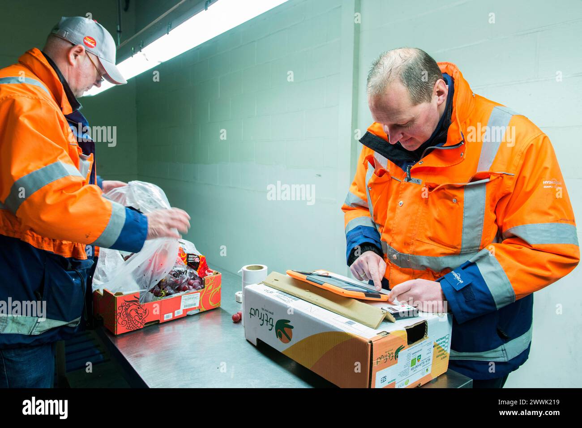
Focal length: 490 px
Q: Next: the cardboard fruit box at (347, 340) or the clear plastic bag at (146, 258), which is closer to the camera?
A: The cardboard fruit box is nearer.
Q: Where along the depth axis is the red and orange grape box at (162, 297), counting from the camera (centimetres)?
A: The red and orange grape box at (162, 297) sits about 147.6 cm away.
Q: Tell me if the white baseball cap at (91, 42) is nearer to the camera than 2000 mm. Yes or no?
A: yes
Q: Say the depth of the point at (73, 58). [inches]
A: About 50.8 in from the camera.
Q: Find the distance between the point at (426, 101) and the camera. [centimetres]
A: Approximately 112.4 cm.
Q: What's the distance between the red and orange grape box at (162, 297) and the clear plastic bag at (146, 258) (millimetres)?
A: Best guess: 128 mm.
